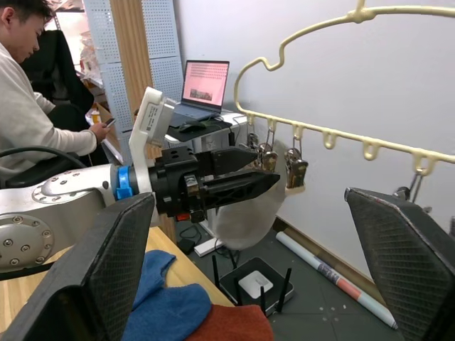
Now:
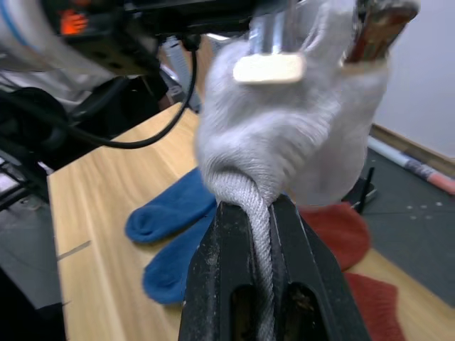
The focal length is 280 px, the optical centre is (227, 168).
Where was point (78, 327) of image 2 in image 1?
out of view
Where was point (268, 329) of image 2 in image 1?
out of view
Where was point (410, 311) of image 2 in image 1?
out of view
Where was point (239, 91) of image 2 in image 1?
moved
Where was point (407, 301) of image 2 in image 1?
out of view
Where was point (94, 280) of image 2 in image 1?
out of view
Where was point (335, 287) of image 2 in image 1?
on the gripper
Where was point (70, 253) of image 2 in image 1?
out of view
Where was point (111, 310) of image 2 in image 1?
out of view
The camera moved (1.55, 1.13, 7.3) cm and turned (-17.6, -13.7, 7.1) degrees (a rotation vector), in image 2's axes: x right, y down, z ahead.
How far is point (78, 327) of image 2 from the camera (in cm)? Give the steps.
Match in image 1: out of view, so can't triangulate
Depth by eye ≈ 29.3 cm
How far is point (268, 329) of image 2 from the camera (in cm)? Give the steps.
Match in image 1: out of view, so can't triangulate
Depth by eye ≈ 6.3 cm
